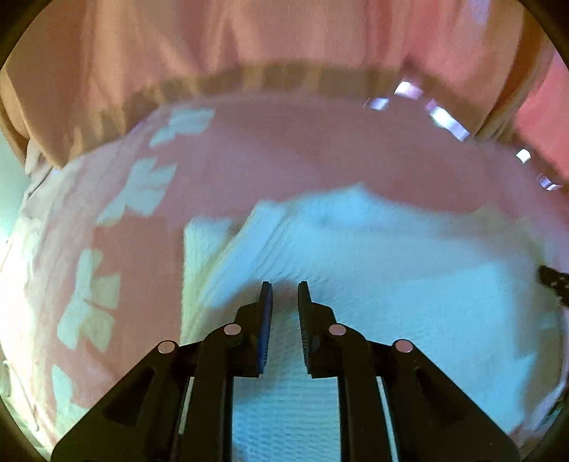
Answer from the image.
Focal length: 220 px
closer to camera (the point at 136,112 vs the point at 307,192) = The point at 307,192
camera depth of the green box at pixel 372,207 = Green box not visible
